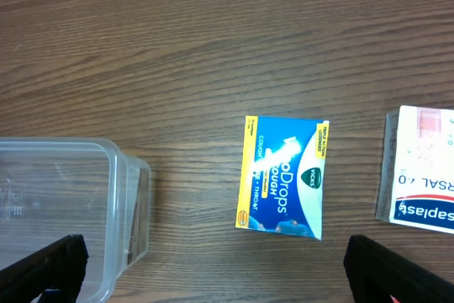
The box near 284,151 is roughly 8cm across.
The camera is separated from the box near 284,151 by 26cm.
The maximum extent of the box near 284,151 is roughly 11cm.
